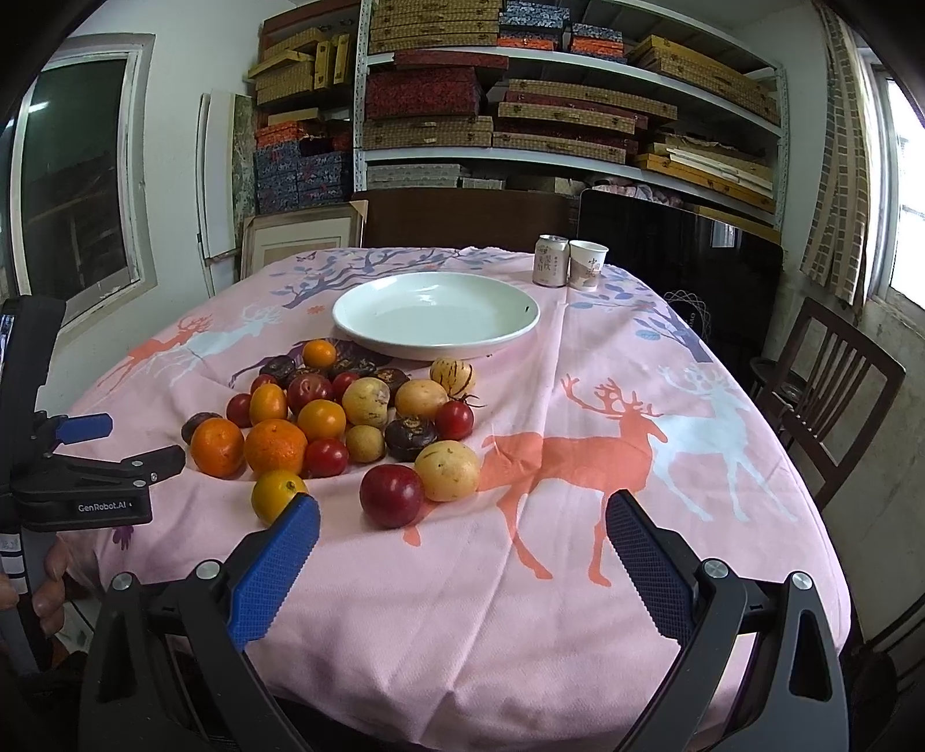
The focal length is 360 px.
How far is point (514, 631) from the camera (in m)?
0.14
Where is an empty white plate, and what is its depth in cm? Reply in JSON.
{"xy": [437, 313], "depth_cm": 47.4}
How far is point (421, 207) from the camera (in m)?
1.30
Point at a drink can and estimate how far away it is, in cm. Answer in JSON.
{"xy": [551, 261], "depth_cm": 59.5}
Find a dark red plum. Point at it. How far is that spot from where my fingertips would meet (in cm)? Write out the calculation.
Where the fingertips would meet: pixel (468, 492), depth ≈ 12.9 cm
Dark red plum: pixel (391, 495), depth ≈ 18.9 cm
Forward = object depth - fingertip depth = 18.9 - 12.9 = 6.0 cm
Right of the fingertips ≈ -4.2 cm
Down from the fingertips ≈ 2.0 cm
Distance = sqrt(forward^2 + right^2 + down^2) = sqrt(6.0^2 + (-4.2)^2 + 2.0^2) = 7.6 cm
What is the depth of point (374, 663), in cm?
12.0
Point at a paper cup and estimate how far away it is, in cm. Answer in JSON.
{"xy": [588, 265], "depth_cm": 57.7}
